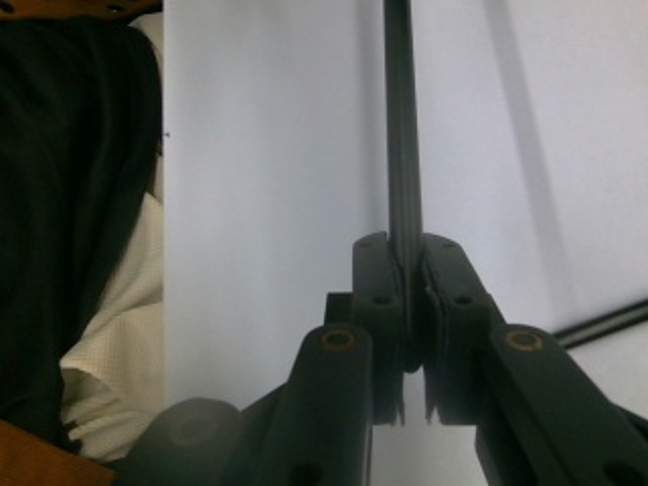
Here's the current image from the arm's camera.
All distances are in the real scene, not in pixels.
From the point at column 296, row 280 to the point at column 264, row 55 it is 10.1 centimetres.
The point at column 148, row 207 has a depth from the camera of 28.0 centimetres.
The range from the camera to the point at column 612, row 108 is 15.5 centimetres.
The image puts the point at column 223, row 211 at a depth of 19.2 centimetres.
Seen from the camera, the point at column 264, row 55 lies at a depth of 19.8 centimetres.
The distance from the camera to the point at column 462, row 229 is 16.4 centimetres.
